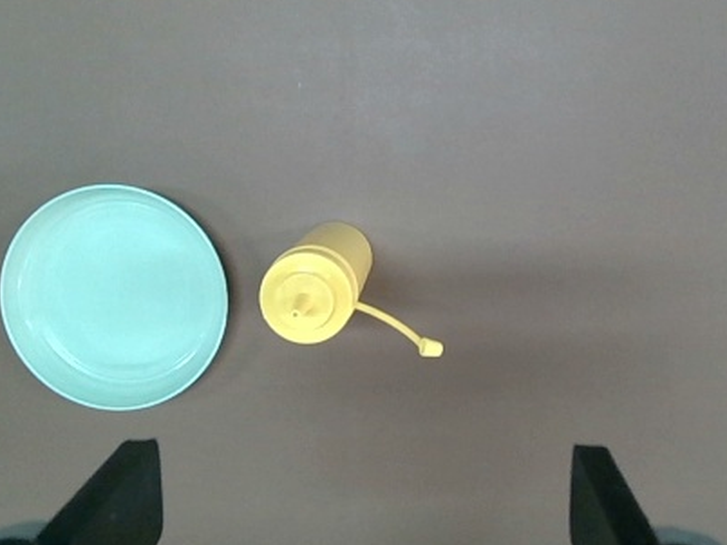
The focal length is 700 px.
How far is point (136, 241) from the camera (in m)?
0.614
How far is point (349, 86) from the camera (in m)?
0.608
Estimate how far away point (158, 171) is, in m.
0.616
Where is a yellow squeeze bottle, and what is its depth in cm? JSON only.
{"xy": [311, 290], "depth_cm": 45.0}
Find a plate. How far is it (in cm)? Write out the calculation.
Location: (114, 303)
Edge pixels: (0, 297), (226, 297)
Span in the image = 226 - 0 = 226 px
True span ≈ 19.7 cm
Distance = focal length * true span / span in the image = 700 * 19.7 / 226 = 61.0 cm
